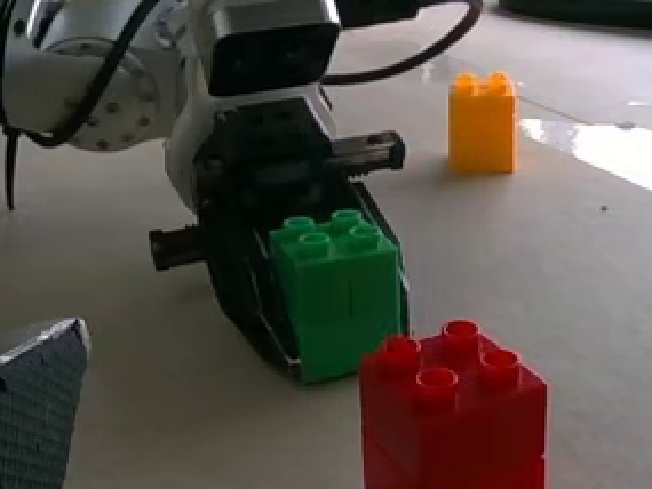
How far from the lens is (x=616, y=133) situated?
0.469 metres

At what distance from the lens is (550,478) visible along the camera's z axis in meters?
0.218

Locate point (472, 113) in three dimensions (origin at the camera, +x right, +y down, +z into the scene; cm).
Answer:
(6.7, -6.0, 41.7)

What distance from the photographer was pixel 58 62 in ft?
1.194

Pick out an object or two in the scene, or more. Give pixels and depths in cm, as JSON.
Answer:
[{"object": "red cube", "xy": [456, 439], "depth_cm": 18.6}]

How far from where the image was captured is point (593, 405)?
0.245m

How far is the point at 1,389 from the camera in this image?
0.080 meters

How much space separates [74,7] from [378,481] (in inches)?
10.01

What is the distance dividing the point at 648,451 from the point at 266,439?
0.320 ft

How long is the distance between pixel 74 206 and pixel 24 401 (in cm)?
34.8

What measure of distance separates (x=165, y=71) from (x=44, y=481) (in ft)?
0.982

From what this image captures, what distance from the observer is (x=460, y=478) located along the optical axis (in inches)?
7.48

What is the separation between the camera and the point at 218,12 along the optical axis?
28.2cm

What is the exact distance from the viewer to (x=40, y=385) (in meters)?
0.087

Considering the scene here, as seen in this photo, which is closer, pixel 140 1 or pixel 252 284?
pixel 252 284

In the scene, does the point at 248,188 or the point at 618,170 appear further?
the point at 618,170

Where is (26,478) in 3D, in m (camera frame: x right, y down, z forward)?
(-0.027, 0.022, 0.082)
